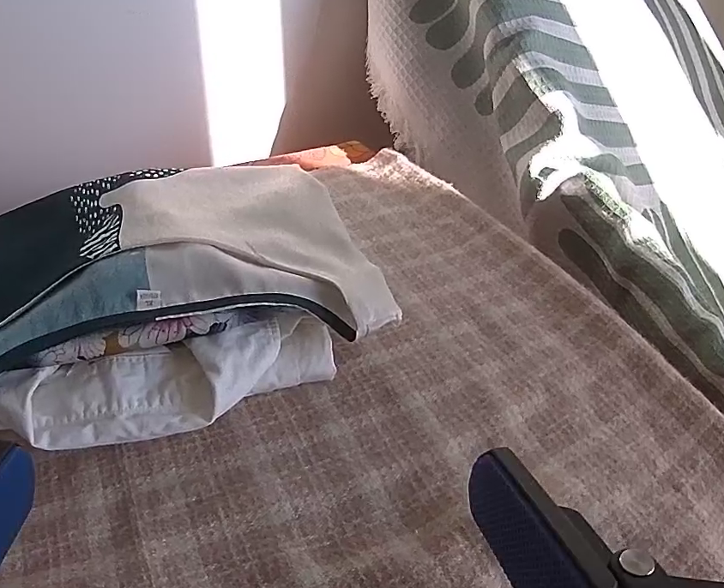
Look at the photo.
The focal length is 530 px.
[request] Figure out whether the point at column 569, row 164 or the point at column 129, row 544 is nearer the camera.
[reply] the point at column 129, row 544
[request] What's the camera depth reading for the point at column 443, row 214, in cm?
[reply] 47.8 centimetres
[request] How far into the scene is the point at column 536, row 381, counting from the camera, in cm?
[reply] 32.1 centimetres
[request] Quick one: depth of the point at column 556, row 552, in cm?
[reply] 7.8 centimetres
